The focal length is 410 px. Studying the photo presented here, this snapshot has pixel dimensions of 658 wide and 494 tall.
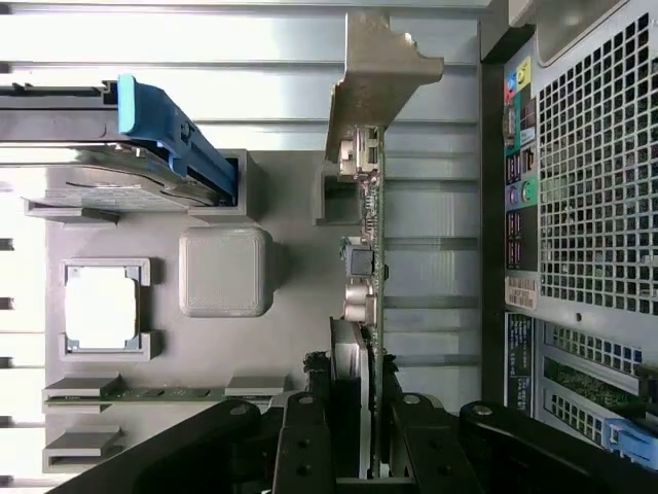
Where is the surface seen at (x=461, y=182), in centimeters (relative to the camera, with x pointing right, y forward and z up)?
(9.1, 27.5, 4.7)

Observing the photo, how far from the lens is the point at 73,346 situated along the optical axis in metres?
0.26

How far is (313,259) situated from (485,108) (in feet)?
0.49

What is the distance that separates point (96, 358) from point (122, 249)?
0.234ft

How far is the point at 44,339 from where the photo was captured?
26.6 cm

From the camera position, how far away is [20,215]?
0.28 meters

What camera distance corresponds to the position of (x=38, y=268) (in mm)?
274

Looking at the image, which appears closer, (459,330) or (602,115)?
(602,115)

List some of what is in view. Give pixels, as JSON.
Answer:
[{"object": "gpu", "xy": [372, 237]}]

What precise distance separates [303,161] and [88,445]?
22.5 cm

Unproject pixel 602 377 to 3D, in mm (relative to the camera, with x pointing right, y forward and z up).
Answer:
(123, 178, -56)

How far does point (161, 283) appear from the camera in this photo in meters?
0.27

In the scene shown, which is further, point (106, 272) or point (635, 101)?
point (106, 272)

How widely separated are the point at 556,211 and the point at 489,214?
0.06 meters

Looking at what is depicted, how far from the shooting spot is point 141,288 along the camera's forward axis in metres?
0.26

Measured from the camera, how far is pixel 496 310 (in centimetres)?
26.1

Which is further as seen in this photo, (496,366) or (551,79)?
(496,366)

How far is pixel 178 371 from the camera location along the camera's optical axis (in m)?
0.27
